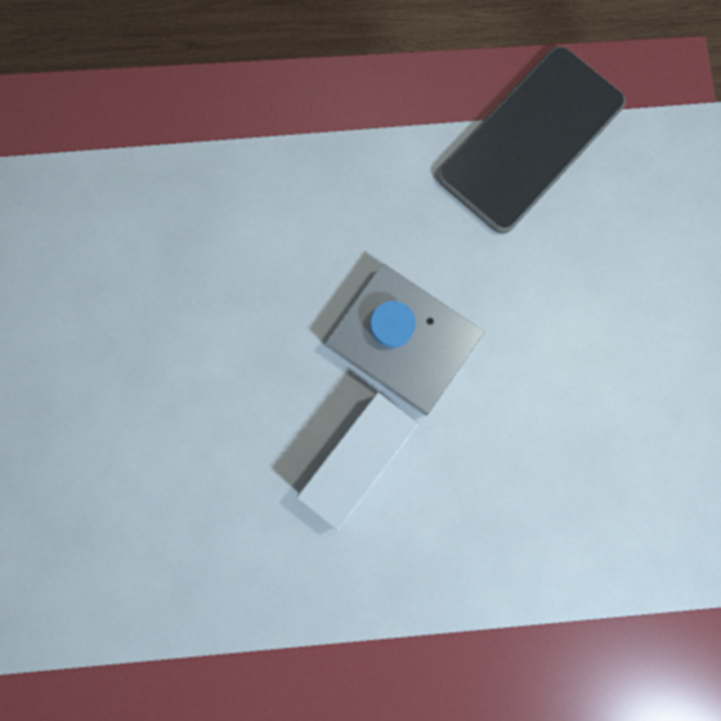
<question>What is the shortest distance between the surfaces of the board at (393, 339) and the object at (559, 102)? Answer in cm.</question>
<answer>~6.9 cm</answer>
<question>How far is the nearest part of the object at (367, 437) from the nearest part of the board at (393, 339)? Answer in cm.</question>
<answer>~0.8 cm</answer>
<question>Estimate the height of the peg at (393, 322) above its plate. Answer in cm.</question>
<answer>~1.2 cm</answer>
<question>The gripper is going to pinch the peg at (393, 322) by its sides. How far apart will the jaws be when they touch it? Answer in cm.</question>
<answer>~2.9 cm</answer>
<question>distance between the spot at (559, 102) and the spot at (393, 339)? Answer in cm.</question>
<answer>~21.7 cm</answer>
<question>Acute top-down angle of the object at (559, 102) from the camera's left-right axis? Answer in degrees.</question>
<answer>~47°</answer>
